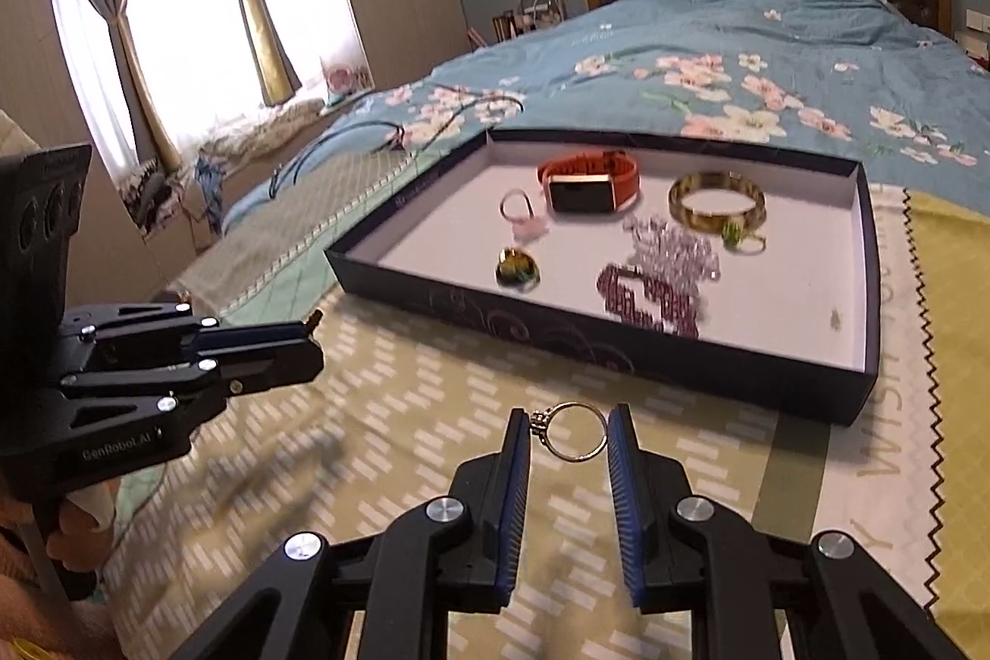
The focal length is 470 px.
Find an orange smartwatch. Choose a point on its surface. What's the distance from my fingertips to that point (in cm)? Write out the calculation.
Where the fingertips would meet: pixel (569, 437), depth ~ 12.9 cm
Orange smartwatch: pixel (599, 182), depth ~ 28.1 cm
Ahead = object depth - fingertip depth = 28.1 - 12.9 = 15.2 cm
Right of the fingertips ~ 2.0 cm
Down from the fingertips ~ -11.5 cm
Straight-line distance = sqrt(ahead**2 + right**2 + down**2) = sqrt(15.2**2 + 2.0**2 + (-11.5)**2) = 19.2 cm
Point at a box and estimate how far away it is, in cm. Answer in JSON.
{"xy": [788, 333], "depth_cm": 19.8}
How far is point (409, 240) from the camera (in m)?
0.317
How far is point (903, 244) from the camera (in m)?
0.228
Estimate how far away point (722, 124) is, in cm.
52.8
